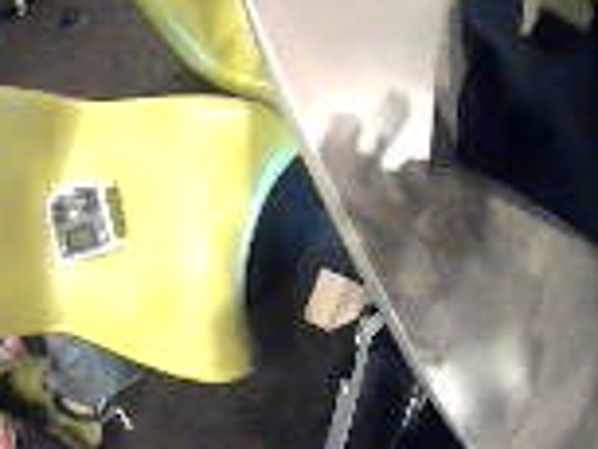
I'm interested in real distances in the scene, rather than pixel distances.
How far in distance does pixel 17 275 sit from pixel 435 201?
2.140 ft

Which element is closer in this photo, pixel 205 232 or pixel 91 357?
pixel 205 232

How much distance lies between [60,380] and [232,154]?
1.059m

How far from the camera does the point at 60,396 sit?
758 millimetres

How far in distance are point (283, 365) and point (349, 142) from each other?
37.69 inches

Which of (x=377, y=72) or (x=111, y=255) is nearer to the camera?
(x=377, y=72)

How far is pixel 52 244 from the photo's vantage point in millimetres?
471

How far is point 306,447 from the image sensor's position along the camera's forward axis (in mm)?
938

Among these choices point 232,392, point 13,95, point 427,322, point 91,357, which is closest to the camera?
point 427,322

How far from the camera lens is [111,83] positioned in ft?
3.365

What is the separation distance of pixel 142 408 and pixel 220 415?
355 mm

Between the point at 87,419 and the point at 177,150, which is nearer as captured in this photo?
the point at 177,150

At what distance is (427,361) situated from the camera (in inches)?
5.79

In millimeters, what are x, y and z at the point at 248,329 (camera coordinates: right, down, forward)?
(-87, 191, 505)

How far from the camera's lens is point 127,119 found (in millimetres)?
491

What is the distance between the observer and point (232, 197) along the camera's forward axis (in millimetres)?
481

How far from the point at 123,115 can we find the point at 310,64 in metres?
0.487

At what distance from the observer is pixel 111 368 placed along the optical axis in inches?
29.56

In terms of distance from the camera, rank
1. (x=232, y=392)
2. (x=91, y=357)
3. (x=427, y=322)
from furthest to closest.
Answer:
(x=232, y=392) → (x=91, y=357) → (x=427, y=322)

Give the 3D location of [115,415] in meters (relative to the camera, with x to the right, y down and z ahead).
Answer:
(-0.772, 0.832, 0.920)

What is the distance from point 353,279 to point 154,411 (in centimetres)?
95.4

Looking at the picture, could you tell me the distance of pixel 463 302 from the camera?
14.8cm

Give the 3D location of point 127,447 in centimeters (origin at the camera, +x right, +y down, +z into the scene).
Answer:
(-72.8, 99.9, 90.4)
